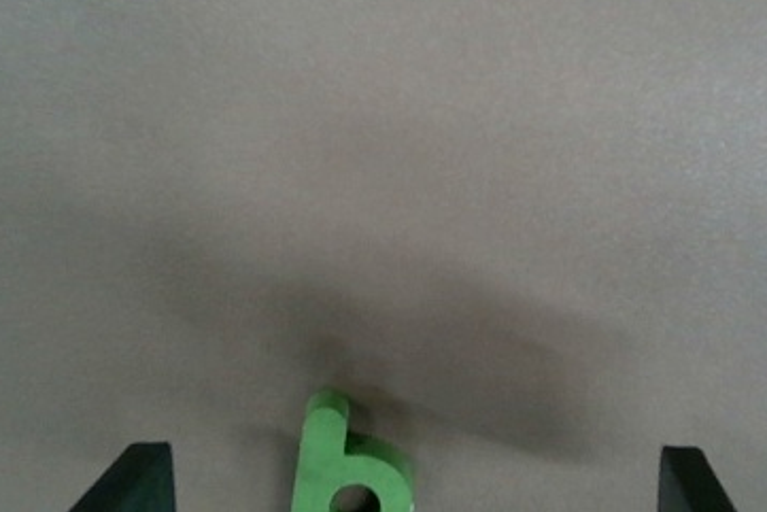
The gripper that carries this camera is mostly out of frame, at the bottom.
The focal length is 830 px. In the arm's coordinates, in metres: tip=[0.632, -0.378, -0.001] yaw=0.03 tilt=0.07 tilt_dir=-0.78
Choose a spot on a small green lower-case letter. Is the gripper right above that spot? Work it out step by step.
Small green lower-case letter: at (341, 464)
Spot straight below the gripper: (416, 492)
Gap right in the image: about -0.015 m
Gap up in the image: about 0.008 m
Image right, in the arm's axes = (cos(yaw), sin(yaw)) = (cos(0.03), sin(0.03)) = (1.000, 0.030)
Image up, in the arm's axes = (-sin(yaw), cos(yaw)) = (-0.030, 1.000)
Move = gap right * image right + gap up * image up = -0.015 * (1.000, 0.030) + 0.008 * (-0.030, 1.000) = (-0.015, 0.008) m
New position = tip + move = (0.632, -0.378) + (-0.015, 0.008) = (0.617, -0.370) m
Distance to move = sqrt((-0.015)^2 + 0.008^2) = 0.017 m
Lined up (within 0.02 m)? 0.017 < 0.02, so yes
